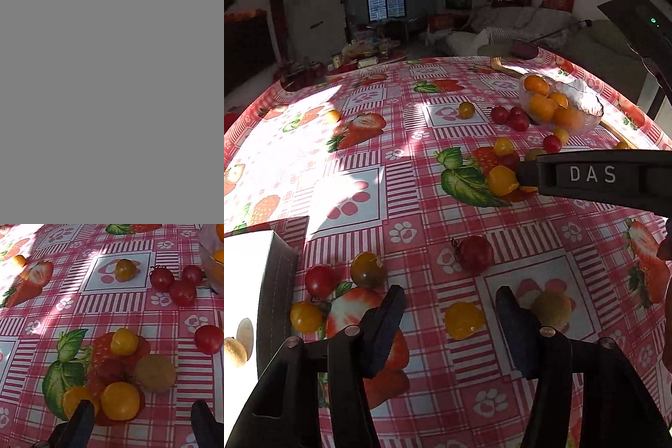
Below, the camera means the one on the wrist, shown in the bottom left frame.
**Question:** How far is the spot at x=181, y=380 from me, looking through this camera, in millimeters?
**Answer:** 137

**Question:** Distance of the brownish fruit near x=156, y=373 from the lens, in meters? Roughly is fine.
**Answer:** 0.13

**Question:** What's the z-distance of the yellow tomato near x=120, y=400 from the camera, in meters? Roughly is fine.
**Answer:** 0.12

